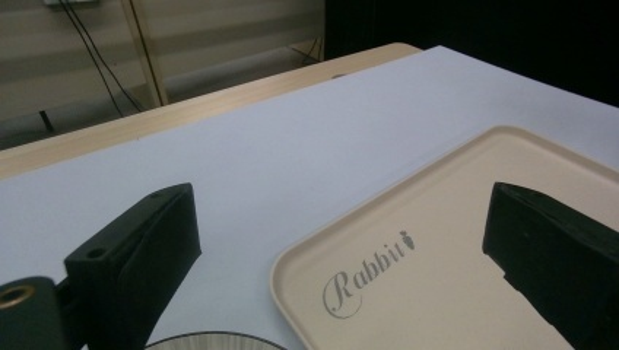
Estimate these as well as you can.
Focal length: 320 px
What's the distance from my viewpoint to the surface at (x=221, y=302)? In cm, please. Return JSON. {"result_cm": 23.2}
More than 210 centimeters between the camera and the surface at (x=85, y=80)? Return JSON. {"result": false}
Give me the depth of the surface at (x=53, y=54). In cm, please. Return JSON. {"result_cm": 113.9}
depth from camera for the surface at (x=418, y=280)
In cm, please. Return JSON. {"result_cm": 24.8}
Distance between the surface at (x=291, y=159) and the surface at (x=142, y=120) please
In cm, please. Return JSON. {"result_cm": 24.6}
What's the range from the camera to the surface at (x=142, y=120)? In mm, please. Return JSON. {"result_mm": 453}
